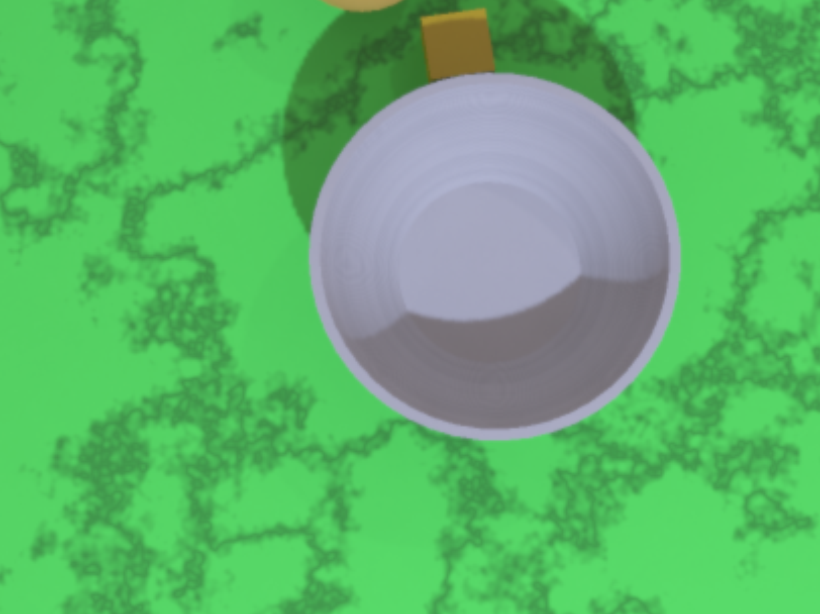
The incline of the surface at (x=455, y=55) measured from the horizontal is 0 degrees.
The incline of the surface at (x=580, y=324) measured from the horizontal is 51 degrees.
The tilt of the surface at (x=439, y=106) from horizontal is 67 degrees.
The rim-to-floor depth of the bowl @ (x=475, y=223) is 4.8 cm.
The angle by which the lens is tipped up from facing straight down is 7 degrees.
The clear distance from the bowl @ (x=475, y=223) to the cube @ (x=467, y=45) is 1.8 cm.
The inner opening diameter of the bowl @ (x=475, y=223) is 13.3 cm.
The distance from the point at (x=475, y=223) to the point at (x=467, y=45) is 7.2 cm.
